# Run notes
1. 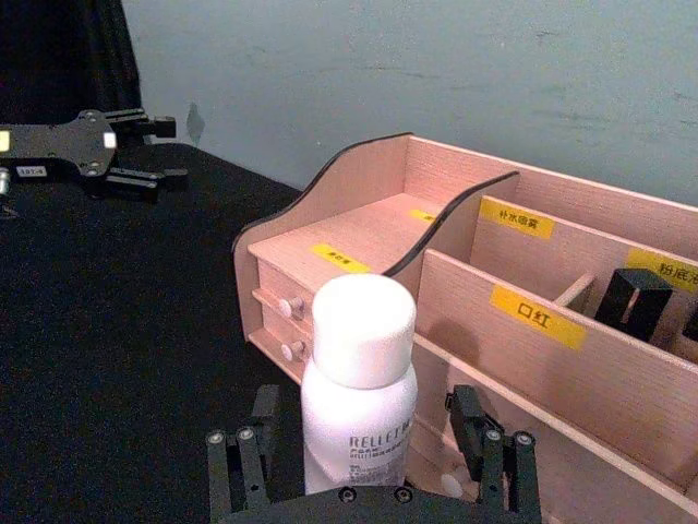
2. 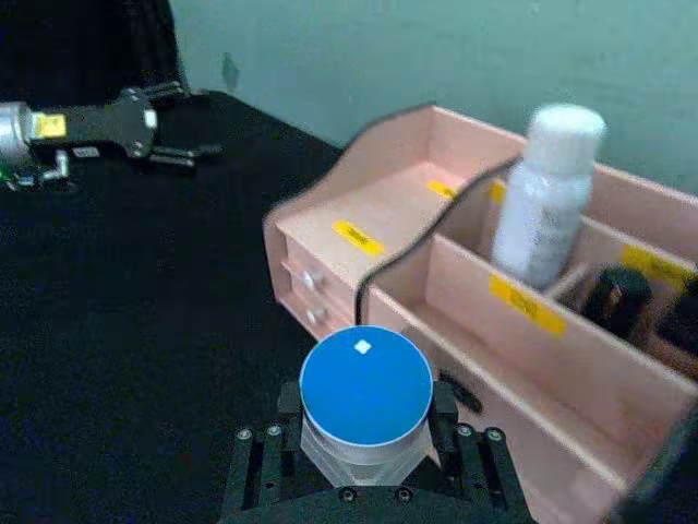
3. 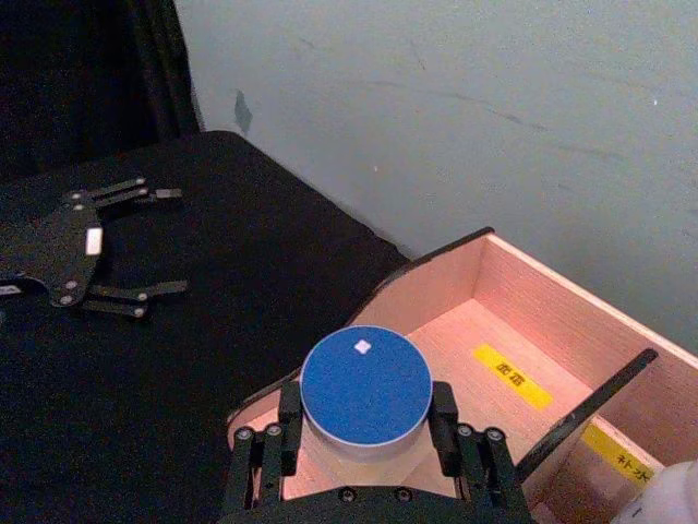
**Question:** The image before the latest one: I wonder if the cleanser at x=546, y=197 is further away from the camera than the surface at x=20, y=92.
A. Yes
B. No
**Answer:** B.

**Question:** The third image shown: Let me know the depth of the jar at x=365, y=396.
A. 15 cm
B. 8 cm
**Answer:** A.

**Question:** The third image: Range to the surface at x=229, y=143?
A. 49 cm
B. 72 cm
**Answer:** B.

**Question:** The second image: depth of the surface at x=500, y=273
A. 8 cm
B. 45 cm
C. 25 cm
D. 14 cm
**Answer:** C.

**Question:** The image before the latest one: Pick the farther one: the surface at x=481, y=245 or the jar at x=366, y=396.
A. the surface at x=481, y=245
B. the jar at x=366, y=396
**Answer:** A.

